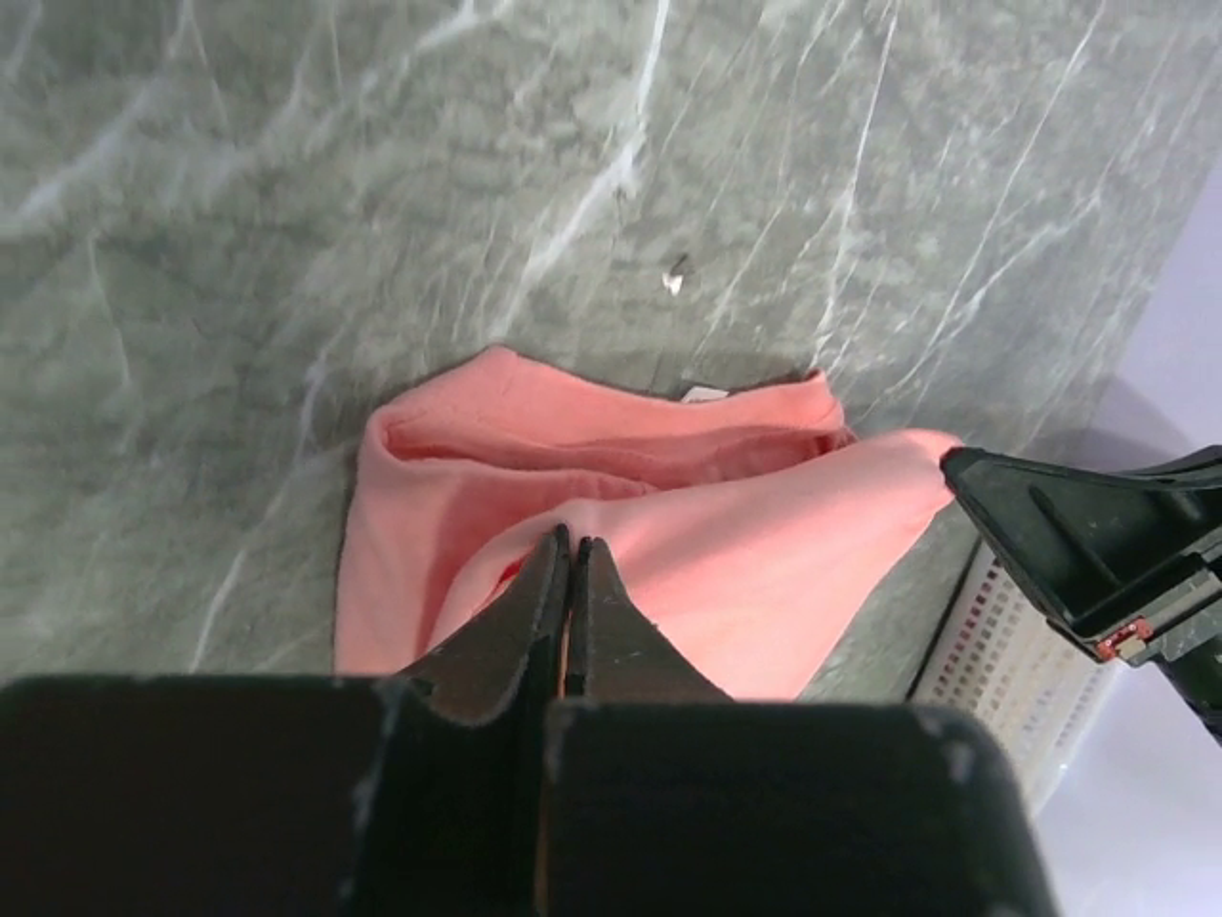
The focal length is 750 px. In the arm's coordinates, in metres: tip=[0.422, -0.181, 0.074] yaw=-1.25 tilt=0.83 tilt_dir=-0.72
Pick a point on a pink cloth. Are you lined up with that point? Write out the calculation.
Pink cloth: at (753, 524)
Going straight down, the gripper lands at: (452, 467)
Gap right in the image ~ 0.089 m
Gap up in the image ~ -0.043 m
Image right, in the arm's axes = (cos(yaw), sin(yaw)) = (cos(-1.25), sin(-1.25)) = (0.315, -0.949)
Image up, in the arm's axes = (-sin(yaw), cos(yaw)) = (0.949, 0.315)
Move = gap right * image right + gap up * image up = 0.089 * (0.315, -0.949) + (-0.043) * (0.949, 0.315) = (-0.013, -0.098) m
Target = tip + move = (0.422, -0.181) + (-0.013, -0.098) = (0.409, -0.279) m
Length of the move = sqrt((-0.013)**2 + (-0.098)**2) = 0.099 m
Lined up (within 0.02 m)? 0.099 >= 0.02, so no
